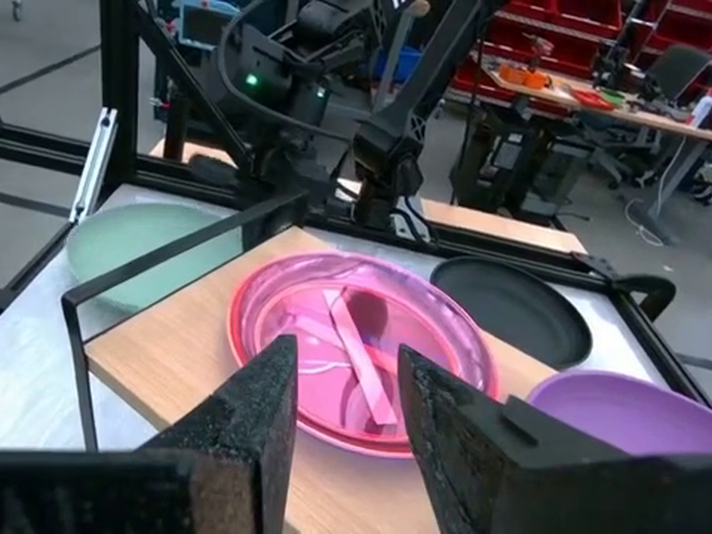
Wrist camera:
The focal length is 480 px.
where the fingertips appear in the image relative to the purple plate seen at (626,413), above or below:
Above
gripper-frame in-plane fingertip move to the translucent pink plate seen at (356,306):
Right: 1.1 inches, down: 2.9 inches
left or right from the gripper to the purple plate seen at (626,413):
Right
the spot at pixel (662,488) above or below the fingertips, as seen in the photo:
Below
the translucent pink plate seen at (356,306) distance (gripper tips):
7.7 inches
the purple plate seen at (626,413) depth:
9.8 inches
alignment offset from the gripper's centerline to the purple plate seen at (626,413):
Right: 6.3 inches, down: 4.0 inches
